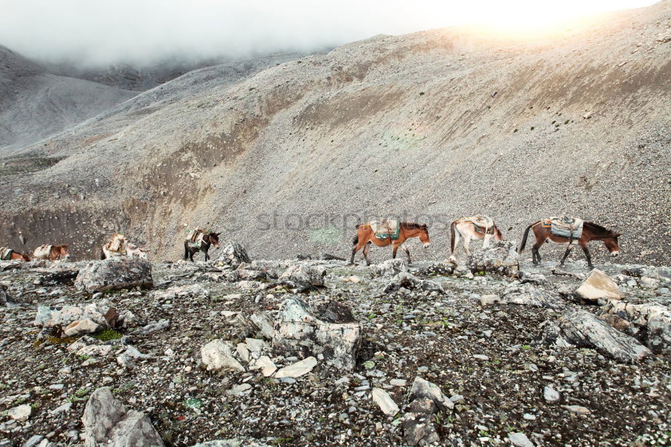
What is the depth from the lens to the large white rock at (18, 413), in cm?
421.1
